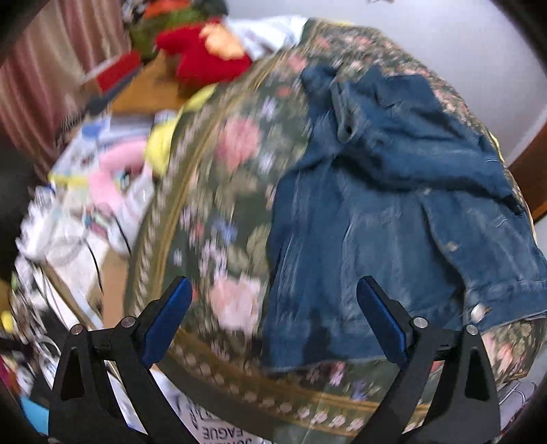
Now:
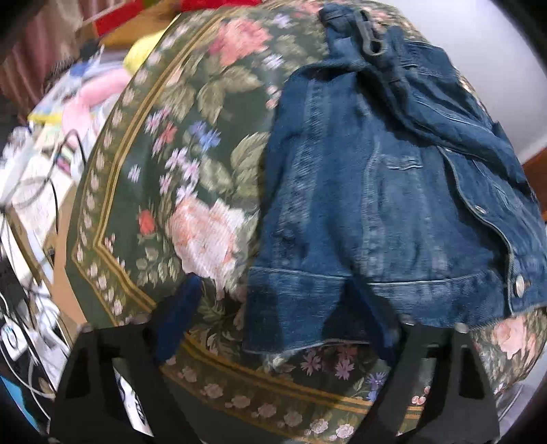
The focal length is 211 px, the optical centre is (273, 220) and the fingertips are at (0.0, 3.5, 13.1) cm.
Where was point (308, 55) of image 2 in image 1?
[294, 143]
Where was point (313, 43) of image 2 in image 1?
[298, 126]
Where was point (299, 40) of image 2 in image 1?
[285, 128]
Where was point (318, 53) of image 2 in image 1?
[302, 137]
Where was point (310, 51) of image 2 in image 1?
[295, 137]
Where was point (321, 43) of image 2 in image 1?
[305, 123]
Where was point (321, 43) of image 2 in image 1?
[305, 122]
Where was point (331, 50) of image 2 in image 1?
[313, 131]
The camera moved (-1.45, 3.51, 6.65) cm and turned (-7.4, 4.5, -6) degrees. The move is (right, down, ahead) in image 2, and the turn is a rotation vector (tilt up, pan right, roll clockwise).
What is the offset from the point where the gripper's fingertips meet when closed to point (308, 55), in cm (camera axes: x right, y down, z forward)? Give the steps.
Match in image 1: (294, 143)
Lens distortion: too large to triangulate
Depth ≈ 13.7 cm
Right of the camera ≈ 3.0 cm
Down from the camera ≈ -14.1 cm
Offset = (right, down, depth) - fingertips = (3.0, -14.1, 13.7) - (0.0, 3.5, 13.1) = (3.0, -17.6, 0.6) cm
Would closing now pinch that exact spot? no
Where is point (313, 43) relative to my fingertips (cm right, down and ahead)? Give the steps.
Match in image 1: (298, 126)
Lens distortion: too large to triangulate
Depth ≈ 14.3 cm
Right of the camera ≈ 3.8 cm
Down from the camera ≈ -16.7 cm
Offset = (right, down, depth) - fingertips = (3.8, -16.7, 14.3) - (0.0, 3.5, 13.1) = (3.8, -20.2, 1.2) cm
Would closing now pinch that exact spot? no
